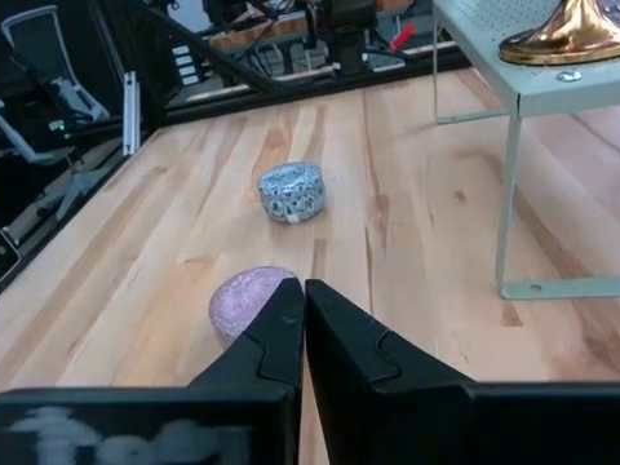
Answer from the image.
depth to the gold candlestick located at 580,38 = 200 mm
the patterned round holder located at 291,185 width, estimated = 59 mm
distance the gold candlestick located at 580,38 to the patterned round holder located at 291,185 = 224 mm
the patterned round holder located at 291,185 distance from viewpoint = 373 mm
